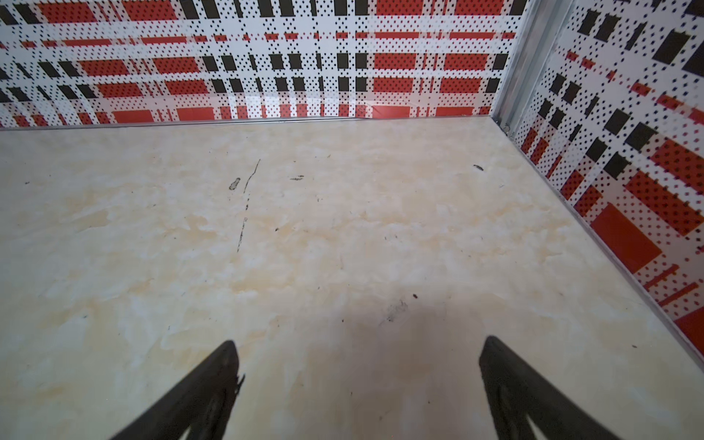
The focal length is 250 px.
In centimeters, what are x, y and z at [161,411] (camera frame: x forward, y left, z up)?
(6.1, 4.9, -4.6)

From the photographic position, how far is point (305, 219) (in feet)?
0.860

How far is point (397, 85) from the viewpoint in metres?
0.430

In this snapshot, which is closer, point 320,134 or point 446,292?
point 446,292

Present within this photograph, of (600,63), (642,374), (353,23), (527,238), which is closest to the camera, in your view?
(642,374)

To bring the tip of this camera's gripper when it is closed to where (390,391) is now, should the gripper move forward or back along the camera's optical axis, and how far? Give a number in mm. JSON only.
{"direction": "forward", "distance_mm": 65}

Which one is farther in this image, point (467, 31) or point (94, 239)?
point (467, 31)

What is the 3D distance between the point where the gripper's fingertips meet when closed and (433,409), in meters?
0.100

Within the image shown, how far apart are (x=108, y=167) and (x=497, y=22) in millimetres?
588

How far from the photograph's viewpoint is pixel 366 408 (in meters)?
0.155

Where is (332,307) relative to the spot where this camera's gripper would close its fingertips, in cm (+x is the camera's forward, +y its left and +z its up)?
(10.3, 1.9, -1.9)

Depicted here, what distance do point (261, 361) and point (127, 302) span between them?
13.0 cm

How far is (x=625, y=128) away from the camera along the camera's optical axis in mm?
272

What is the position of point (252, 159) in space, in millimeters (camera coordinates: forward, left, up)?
(336, 143, 71)

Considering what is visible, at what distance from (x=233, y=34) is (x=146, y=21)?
0.405 ft

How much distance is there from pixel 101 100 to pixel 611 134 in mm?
775

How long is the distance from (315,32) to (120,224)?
354 millimetres

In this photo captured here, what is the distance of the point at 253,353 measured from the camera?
0.176 meters

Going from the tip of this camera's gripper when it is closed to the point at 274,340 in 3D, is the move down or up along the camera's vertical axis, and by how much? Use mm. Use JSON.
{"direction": "down", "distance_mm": 36}

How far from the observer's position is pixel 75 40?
0.376 meters

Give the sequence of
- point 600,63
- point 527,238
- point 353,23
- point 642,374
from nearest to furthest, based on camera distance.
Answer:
point 642,374 → point 527,238 → point 600,63 → point 353,23

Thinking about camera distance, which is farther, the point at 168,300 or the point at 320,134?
the point at 320,134

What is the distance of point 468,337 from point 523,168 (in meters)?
0.235

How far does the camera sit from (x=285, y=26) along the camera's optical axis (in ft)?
1.235

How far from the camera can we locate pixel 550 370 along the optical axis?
6.57 inches

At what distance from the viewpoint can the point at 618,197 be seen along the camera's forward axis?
280 mm

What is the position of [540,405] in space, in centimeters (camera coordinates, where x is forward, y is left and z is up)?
(6.5, -4.8, -4.7)
